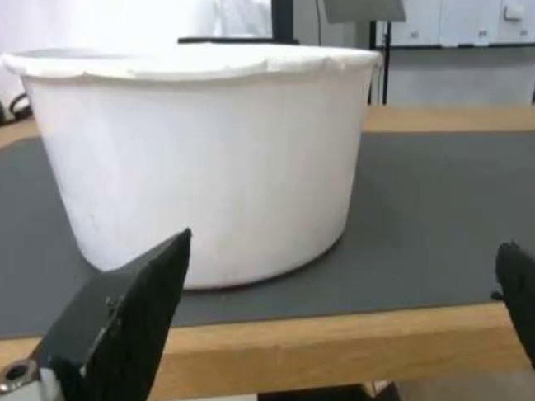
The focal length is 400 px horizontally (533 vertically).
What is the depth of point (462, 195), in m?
0.38
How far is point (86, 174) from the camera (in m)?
0.21
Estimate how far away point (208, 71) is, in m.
0.18
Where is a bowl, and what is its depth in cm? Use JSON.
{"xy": [204, 164], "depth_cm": 20.4}
